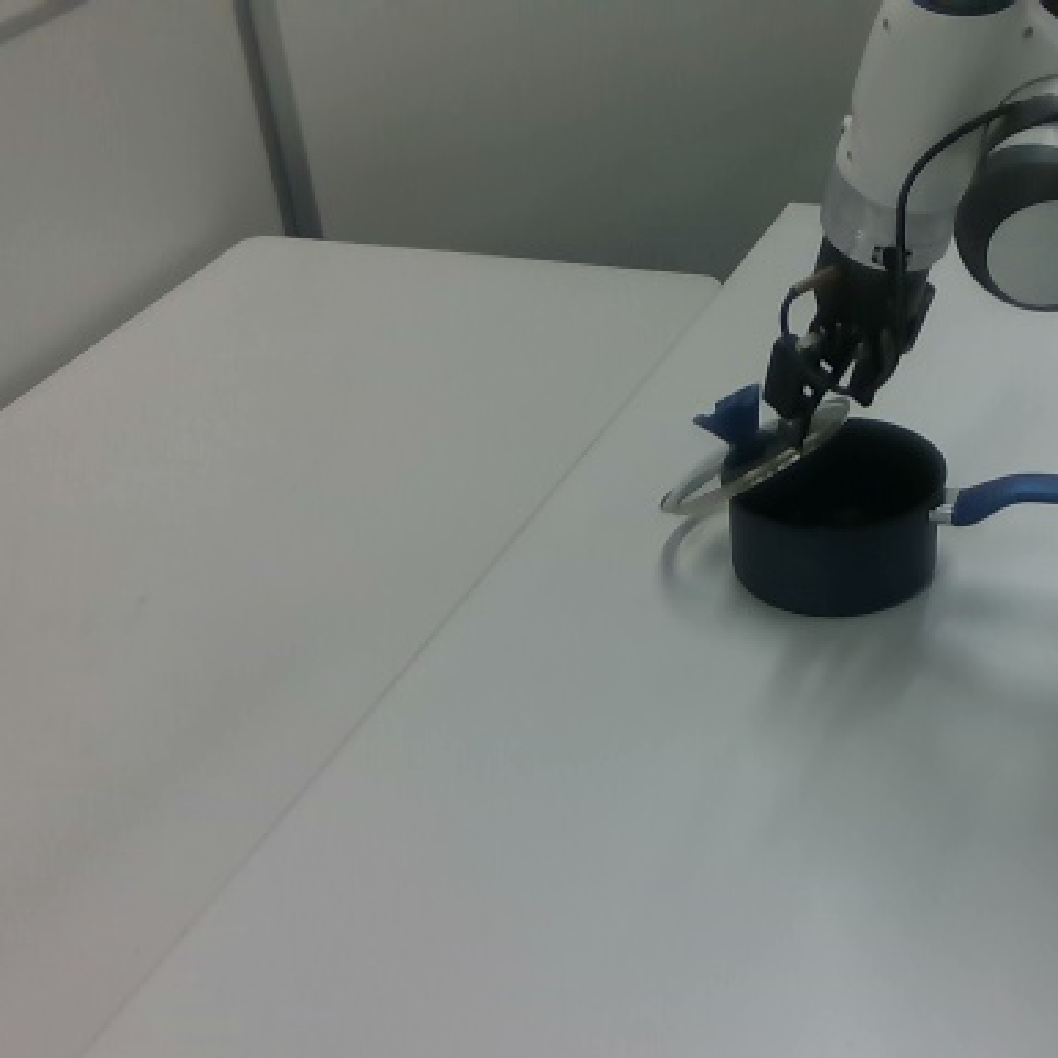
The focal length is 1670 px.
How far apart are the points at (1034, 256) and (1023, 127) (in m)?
0.080
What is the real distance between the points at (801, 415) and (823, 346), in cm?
6.6
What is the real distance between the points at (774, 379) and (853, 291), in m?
0.088
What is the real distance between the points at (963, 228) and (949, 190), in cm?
8.5
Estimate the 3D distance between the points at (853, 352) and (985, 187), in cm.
22.4
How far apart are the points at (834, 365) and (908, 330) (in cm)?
8.4
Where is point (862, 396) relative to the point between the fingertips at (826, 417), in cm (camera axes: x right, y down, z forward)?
2.7, -1.8, 1.1
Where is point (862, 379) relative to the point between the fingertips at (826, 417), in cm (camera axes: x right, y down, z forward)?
2.6, -2.9, 0.2
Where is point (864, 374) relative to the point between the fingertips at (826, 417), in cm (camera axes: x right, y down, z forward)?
2.8, -3.2, -0.3
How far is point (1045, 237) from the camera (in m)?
0.918
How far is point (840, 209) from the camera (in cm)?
105.4
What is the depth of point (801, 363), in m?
1.117
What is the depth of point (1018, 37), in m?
0.950
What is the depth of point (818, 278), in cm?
111.5
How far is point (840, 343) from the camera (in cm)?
113.8
